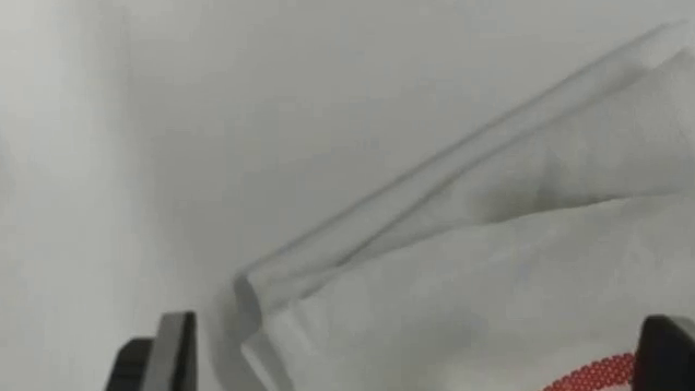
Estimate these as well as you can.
<question>From where this photo was taken, how far away is the white cloth near column 436, row 315 in inches? A rough figure will do. (Use 'null' if it's out of view.)</question>
<answer>8 inches</answer>
<question>Any idea how far the surface at column 337, row 81 is from the surface at column 156, row 380 in inches? A rough figure will do.</question>
<answer>5 inches</answer>
